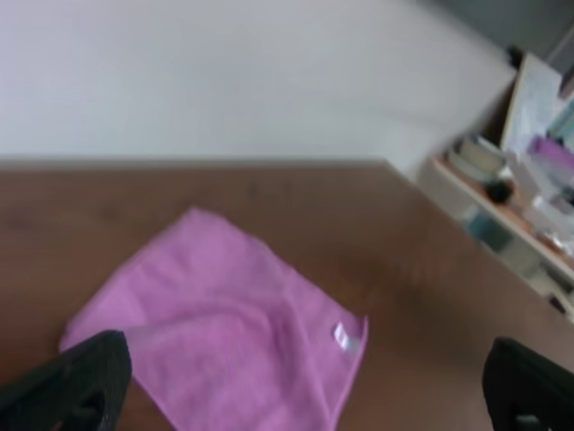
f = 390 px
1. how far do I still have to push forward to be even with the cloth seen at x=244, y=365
roughly 213 mm
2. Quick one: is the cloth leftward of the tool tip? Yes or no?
yes
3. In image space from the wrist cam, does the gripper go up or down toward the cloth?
down
